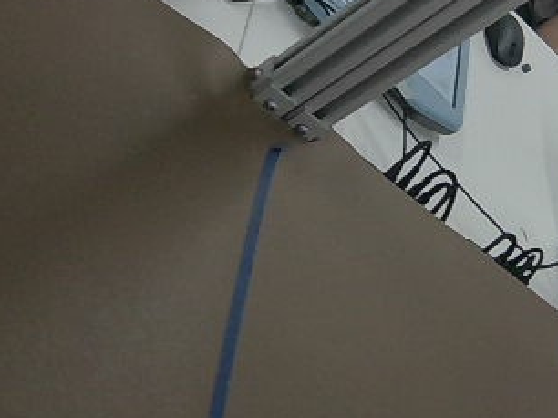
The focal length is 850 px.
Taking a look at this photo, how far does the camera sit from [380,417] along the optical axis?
59.2 cm

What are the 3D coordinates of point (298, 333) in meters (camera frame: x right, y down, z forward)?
(0.013, 0.081, 0.571)

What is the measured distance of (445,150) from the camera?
101.8cm

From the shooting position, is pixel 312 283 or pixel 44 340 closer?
pixel 44 340

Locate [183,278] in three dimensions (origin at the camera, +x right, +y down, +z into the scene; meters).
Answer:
(-0.056, 0.041, 0.523)

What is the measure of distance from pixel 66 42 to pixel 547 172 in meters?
0.841

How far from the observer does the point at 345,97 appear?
614mm

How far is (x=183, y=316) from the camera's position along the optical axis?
51.2 cm

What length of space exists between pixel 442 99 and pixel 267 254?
1.624ft

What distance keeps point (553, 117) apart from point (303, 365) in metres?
0.878

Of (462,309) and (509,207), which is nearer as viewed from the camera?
(462,309)

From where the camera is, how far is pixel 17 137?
48.4cm

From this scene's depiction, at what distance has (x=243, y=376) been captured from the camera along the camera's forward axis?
20.67 inches

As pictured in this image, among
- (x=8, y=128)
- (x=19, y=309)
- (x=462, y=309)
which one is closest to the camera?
(x=19, y=309)

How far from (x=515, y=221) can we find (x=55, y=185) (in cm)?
71.8

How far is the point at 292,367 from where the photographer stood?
555 millimetres

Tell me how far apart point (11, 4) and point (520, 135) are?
83.3 centimetres

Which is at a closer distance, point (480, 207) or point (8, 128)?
point (8, 128)

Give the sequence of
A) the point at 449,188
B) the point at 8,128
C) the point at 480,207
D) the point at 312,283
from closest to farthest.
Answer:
the point at 8,128, the point at 312,283, the point at 449,188, the point at 480,207

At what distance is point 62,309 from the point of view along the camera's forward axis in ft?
1.514

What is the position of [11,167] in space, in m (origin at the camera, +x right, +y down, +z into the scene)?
(-0.142, -0.023, 0.474)

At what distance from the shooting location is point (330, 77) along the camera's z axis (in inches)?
23.54

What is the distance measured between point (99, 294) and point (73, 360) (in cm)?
4.0
